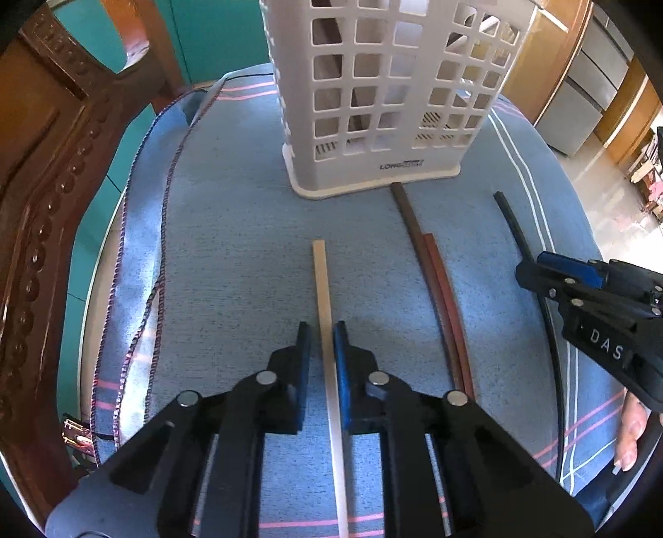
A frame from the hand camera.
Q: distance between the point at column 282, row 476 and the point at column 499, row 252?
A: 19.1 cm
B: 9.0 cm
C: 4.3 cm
A
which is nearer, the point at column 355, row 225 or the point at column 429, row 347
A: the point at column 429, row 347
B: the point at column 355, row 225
A
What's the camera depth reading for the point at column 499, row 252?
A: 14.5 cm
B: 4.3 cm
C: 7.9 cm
A
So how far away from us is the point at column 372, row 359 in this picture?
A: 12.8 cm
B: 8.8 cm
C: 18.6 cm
B
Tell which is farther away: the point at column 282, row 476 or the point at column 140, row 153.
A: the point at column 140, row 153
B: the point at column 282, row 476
A
